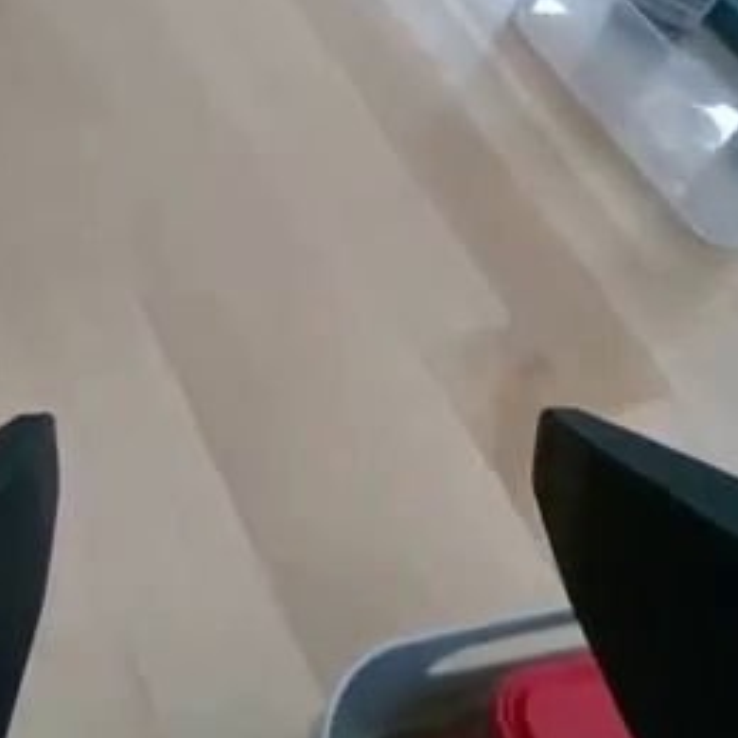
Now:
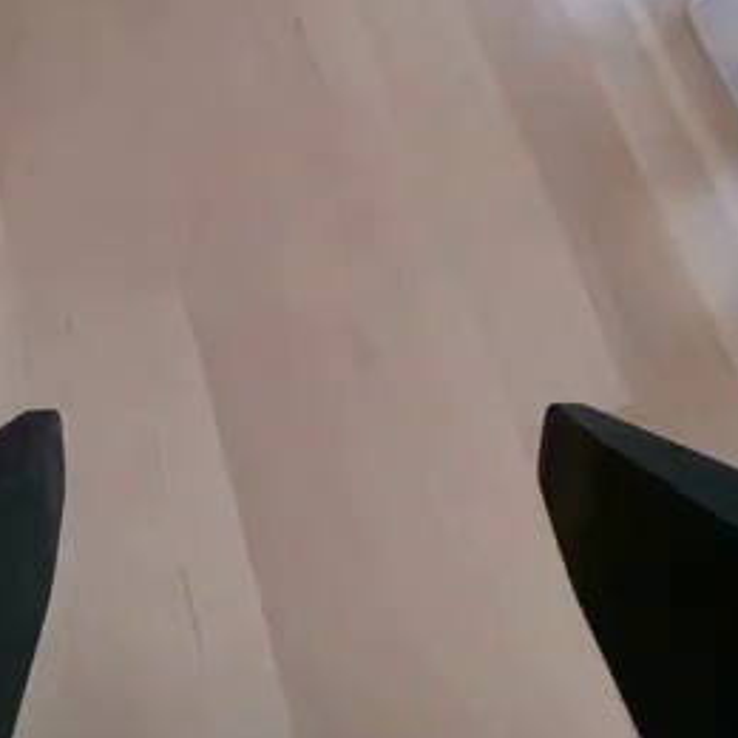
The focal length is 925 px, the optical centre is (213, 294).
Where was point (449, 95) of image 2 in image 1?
[327, 119]
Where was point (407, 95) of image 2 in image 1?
[292, 125]
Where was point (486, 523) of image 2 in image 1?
[409, 430]
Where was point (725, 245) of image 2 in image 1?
[575, 194]
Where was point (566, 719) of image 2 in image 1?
[498, 564]
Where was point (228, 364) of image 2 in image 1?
[182, 344]
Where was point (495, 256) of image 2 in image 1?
[384, 233]
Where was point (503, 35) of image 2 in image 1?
[364, 66]
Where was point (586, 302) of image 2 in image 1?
[464, 254]
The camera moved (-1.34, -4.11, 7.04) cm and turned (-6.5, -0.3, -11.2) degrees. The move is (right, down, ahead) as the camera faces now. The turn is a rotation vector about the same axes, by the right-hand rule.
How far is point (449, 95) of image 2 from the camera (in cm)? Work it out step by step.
In image 1: (327, 119)
Lens distortion: small
With the camera's turn undone = (327, 119) rotated by (6.5, 0.3, 11.2) degrees = (378, 35)
Shift in x = 378 - 449 = -71 px
Pixels from centre = 378 - 213 = 165 px
Depth = (focal length · move right - pixels from centre · move ahead) / shift = (925 · (-1.34) - 165 · 7.04) / (-71) = (-1239.5 - 1161.6) / (-71) = -2401.1 / (-71) = 33.8 cm
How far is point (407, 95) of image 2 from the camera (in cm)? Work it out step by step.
In image 1: (292, 125)
Lens distortion: small
With the camera's turn undone = (292, 125) rotated by (6.5, 0.3, 11.2) degrees = (342, 34)
Shift in x = 342 - 407 = -65 px
Pixels from centre = 342 - 213 = 129 px
Depth = (focal length · move right - pixels from centre · move ahead) / shift = (925 · (-1.34) - 129 · 7.04) / (-65) = (-1239.5 - 908.16) / (-65) = -2147.66 / (-65) = 33.0 cm
